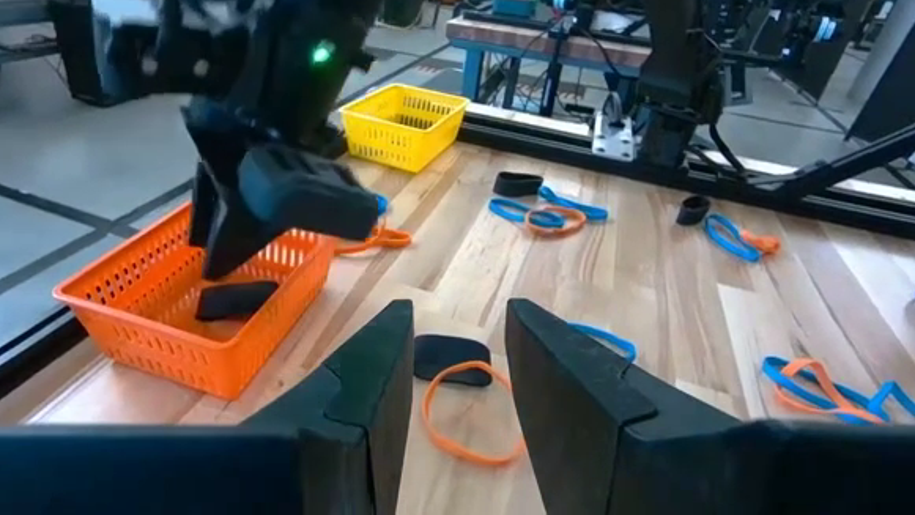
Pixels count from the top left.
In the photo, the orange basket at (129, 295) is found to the left of the gripper.
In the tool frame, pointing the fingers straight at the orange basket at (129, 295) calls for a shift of 0.192 m left and 0.088 m down.
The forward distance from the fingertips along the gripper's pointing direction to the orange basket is 0.189 m.
